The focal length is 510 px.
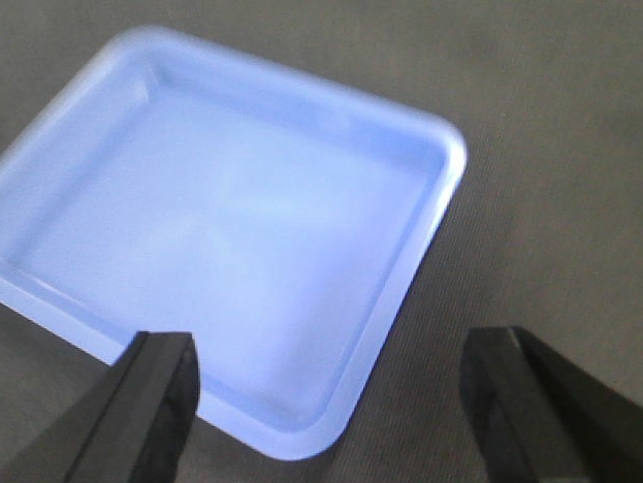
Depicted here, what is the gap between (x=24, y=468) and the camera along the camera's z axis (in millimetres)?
73

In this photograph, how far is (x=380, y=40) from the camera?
1.611 feet

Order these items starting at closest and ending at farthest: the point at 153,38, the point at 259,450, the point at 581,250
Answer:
the point at 259,450, the point at 581,250, the point at 153,38

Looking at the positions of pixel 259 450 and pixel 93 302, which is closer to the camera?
pixel 259 450

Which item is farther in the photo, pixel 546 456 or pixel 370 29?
pixel 370 29

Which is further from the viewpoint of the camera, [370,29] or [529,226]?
[370,29]

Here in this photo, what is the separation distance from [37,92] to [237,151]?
0.645ft

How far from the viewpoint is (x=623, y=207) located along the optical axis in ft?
1.238

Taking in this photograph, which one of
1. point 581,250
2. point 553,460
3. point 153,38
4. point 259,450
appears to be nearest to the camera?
point 553,460

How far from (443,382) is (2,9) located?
0.581 meters

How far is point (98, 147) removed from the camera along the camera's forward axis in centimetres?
44.2

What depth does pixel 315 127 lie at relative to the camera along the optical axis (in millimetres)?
431

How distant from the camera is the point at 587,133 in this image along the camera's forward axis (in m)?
0.412

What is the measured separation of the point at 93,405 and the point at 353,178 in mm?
343

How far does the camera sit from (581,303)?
346 millimetres

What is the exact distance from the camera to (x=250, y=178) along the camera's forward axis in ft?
1.401

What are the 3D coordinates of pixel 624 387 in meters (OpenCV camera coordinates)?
(0.187, 0.090, 0.320)

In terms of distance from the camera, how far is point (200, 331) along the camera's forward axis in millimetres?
367

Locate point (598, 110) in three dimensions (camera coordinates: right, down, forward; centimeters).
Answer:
(22.9, -10.8, 42.2)

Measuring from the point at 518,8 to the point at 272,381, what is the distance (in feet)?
1.375

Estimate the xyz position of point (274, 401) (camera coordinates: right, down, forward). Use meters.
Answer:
(-0.031, 0.105, 0.339)

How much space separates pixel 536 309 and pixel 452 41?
0.887 feet

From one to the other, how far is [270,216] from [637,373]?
27.1 cm
